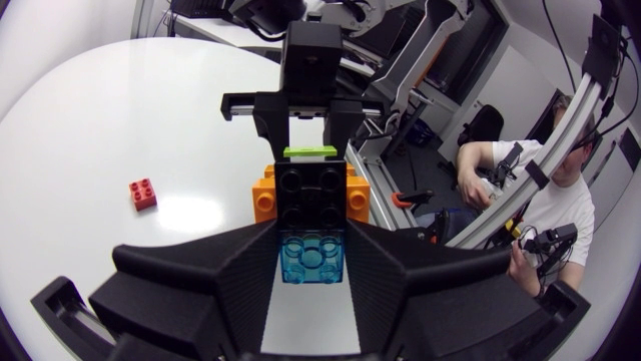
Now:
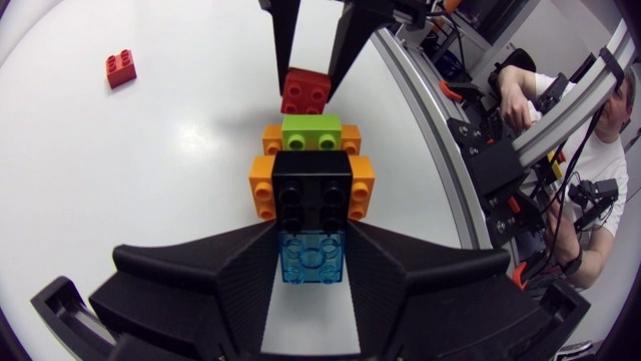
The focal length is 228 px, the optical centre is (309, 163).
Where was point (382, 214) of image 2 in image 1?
[340, 306]
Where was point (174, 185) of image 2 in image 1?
hidden
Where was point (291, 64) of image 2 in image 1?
hidden
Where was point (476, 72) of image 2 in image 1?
[446, 134]
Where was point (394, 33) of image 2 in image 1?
[357, 150]
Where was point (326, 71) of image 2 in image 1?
hidden
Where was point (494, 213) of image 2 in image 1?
hidden
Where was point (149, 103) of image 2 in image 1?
[173, 231]
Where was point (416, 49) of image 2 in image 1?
[375, 163]
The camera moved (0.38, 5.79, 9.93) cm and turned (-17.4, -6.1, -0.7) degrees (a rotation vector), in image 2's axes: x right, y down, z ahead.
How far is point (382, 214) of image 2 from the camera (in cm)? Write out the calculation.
In image 1: (340, 306)
Lens distortion: too large to triangulate
Depth by eye ~ 18.5 cm
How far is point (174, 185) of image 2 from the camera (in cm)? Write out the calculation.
In image 1: hidden, so can't triangulate
Depth by eye ~ 14.0 cm
